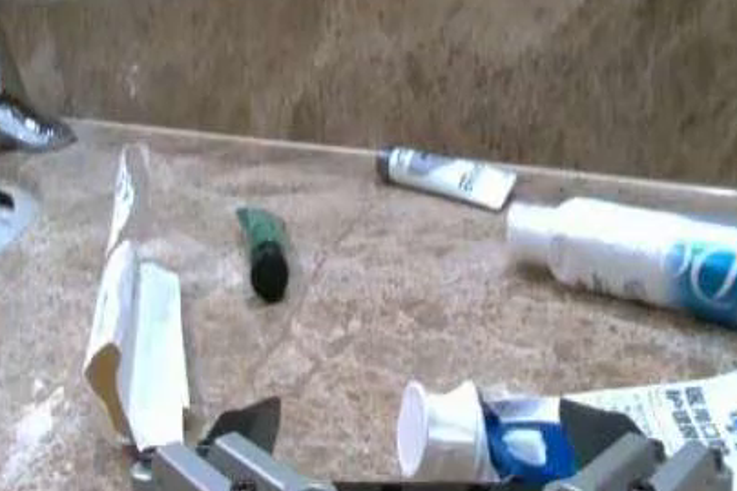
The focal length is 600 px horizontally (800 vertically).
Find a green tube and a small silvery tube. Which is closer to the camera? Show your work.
Green tube: at (265, 230), depth ≈ 38.7 cm
Small silvery tube: at (484, 185), depth ≈ 44.3 cm
Compare the depths: 38.7 < 44.3
Closer: green tube
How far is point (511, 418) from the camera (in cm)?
23.8
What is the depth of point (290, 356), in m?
0.32
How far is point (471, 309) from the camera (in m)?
0.34
